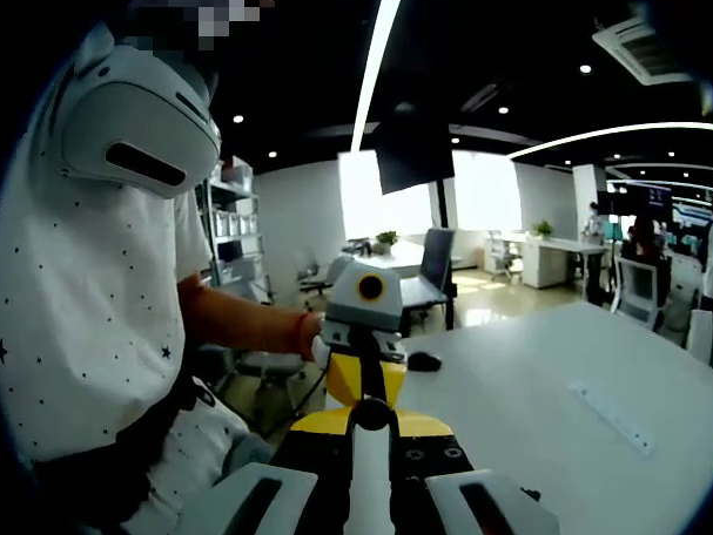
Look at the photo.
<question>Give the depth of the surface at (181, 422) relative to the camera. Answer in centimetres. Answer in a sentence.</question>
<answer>The surface at (181, 422) appears at a camera distance of 16.1 cm.</answer>
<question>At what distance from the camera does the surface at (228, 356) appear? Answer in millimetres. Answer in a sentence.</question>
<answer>From where the picture was taken, the surface at (228, 356) is about 1429 mm away.</answer>
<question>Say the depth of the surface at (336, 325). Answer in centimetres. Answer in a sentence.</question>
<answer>From the lens, the surface at (336, 325) is about 24.2 cm away.</answer>
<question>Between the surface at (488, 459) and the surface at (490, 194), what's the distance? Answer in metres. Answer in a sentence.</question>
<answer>The surface at (488, 459) and the surface at (490, 194) are 5.148 m apart.</answer>
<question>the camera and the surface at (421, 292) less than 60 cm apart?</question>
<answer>No.</answer>
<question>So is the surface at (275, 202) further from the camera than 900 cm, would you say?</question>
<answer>No.</answer>
